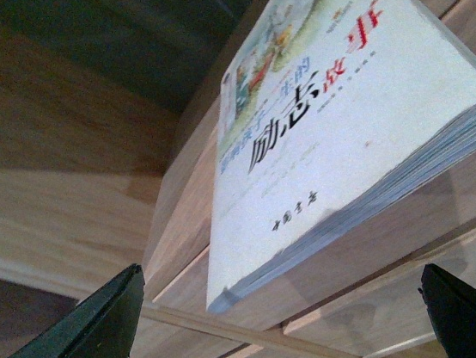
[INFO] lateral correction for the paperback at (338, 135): right
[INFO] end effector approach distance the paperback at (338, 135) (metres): 0.040
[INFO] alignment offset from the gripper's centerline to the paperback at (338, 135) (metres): right by 0.022 / up by 0.029
